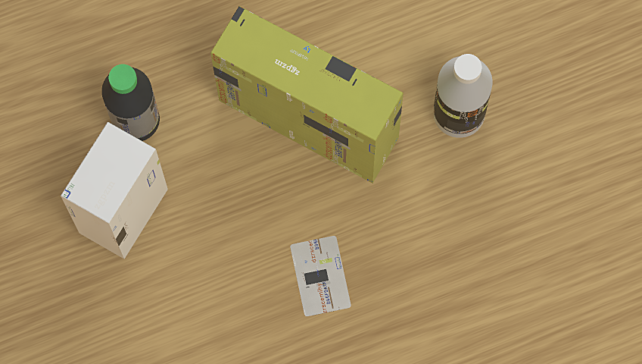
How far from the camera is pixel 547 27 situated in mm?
2362

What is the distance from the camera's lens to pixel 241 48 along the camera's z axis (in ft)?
7.14

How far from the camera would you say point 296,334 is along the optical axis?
89.16 inches

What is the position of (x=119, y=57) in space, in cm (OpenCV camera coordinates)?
(-23.7, -14.7, 235.6)

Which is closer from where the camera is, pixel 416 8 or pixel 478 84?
pixel 478 84

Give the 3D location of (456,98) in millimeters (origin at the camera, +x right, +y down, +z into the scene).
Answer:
(150, -92, 2209)

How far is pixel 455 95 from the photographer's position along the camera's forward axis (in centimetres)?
220.7

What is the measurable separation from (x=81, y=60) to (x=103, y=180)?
258 millimetres

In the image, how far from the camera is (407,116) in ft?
7.66

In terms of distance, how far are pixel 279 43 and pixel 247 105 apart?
13.7 cm

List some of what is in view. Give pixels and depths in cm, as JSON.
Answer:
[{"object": "bottle", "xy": [131, 101], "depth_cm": 221.2}]

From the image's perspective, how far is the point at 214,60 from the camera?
2195 millimetres

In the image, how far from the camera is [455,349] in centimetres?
225.9

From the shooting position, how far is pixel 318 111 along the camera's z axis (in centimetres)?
216.1

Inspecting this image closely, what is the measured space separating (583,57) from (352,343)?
436 mm

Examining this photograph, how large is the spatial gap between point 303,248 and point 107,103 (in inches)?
10.99

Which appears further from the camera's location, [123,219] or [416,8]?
[416,8]
